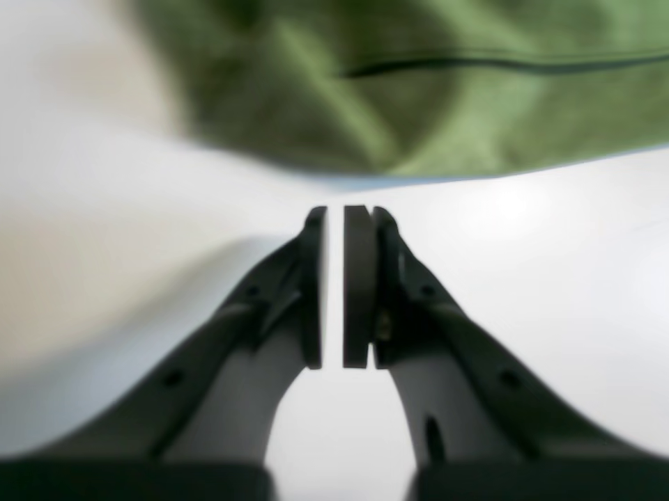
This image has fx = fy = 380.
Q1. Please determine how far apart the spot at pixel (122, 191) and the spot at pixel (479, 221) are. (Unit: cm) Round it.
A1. The vector from the spot at pixel (122, 191) to the spot at pixel (479, 221) has a length of 14 centimeters.

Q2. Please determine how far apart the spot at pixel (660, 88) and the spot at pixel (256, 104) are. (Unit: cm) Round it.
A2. The vector from the spot at pixel (660, 88) to the spot at pixel (256, 104) has a length of 17 centimeters.

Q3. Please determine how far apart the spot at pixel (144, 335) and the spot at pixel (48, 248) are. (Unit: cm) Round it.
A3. The vector from the spot at pixel (144, 335) to the spot at pixel (48, 248) has a length of 5 centimeters.

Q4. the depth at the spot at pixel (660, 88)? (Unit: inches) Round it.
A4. The distance between the lens and the spot at pixel (660, 88) is 6 inches.

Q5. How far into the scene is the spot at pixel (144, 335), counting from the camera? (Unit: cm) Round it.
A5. Along the camera's viewing axis, the spot at pixel (144, 335) is 15 centimeters out.

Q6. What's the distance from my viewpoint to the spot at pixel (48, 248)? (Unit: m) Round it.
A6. In camera coordinates, the spot at pixel (48, 248) has a depth of 0.15 meters.

